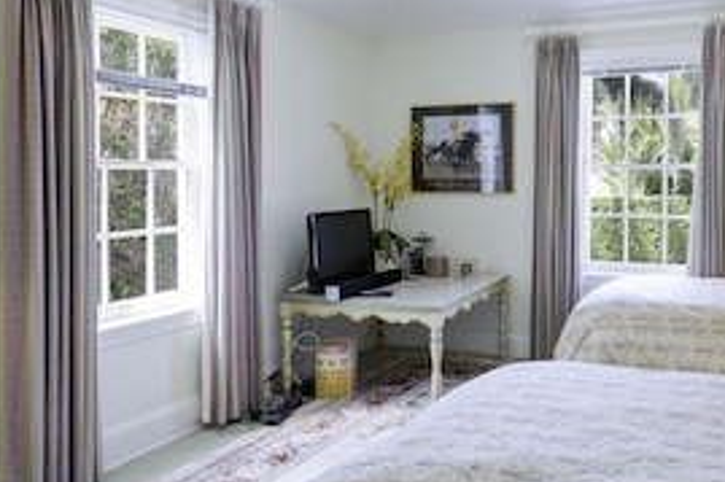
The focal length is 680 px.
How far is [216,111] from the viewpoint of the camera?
3532 mm

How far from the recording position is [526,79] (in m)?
4.42

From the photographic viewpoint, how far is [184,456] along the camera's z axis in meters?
3.30

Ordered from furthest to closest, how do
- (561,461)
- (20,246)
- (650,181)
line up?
(650,181) > (20,246) > (561,461)

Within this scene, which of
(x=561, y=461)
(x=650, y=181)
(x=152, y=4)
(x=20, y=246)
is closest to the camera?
(x=561, y=461)

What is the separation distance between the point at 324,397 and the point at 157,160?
1591 mm

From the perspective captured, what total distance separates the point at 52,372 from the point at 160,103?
133 cm

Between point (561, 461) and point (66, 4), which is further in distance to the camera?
point (66, 4)

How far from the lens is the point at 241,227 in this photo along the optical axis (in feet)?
12.0

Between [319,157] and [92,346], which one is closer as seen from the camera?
[92,346]

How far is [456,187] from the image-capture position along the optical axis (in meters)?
4.75

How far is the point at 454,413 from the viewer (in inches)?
68.3

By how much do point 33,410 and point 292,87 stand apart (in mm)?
2221

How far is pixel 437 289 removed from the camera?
4.10 meters

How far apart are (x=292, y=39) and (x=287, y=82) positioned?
0.88 feet

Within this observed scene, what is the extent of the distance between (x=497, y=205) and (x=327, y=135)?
4.09 feet

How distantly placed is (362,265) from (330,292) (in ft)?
1.79

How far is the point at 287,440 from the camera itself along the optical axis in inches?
134

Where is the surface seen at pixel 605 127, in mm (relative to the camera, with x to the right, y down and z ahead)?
(1657, -773, 4340)

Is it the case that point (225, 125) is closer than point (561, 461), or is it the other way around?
point (561, 461)

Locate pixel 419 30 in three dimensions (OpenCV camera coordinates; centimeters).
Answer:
(43, -151, 471)

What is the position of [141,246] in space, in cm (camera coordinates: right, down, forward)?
(-100, 0, 345)

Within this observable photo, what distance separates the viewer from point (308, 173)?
14.3ft
